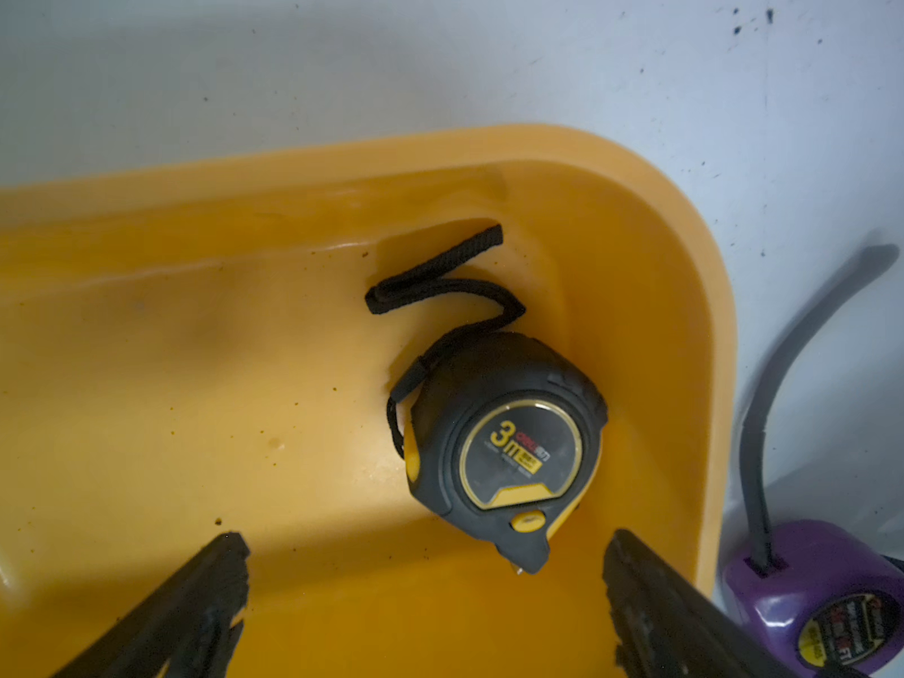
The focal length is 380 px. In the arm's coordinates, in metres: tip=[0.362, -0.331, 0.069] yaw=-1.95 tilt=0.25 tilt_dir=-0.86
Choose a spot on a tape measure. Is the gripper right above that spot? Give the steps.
Tape measure: at (507, 452)
Where the gripper would land: (418, 487)
Gap right in the picture ~ 0.027 m
Gap up in the picture ~ 0.011 m
Picture right, in the arm's axes = (cos(yaw), sin(yaw)) = (cos(-1.95), sin(-1.95)) = (-0.370, -0.929)
Picture up, in the arm's axes = (-sin(yaw), cos(yaw)) = (0.929, -0.370)
Move = gap right * picture right + gap up * picture up = 0.027 * (-0.370, -0.929) + 0.011 * (0.929, -0.370) = (0.000, -0.029) m
New position = tip + move = (0.362, -0.331) + (0.000, -0.029) = (0.362, -0.360) m
Length of the move = sqrt(0.000**2 + (-0.029)**2) = 0.029 m
Lined up (within 0.02 m)? 0.029 >= 0.02, so no
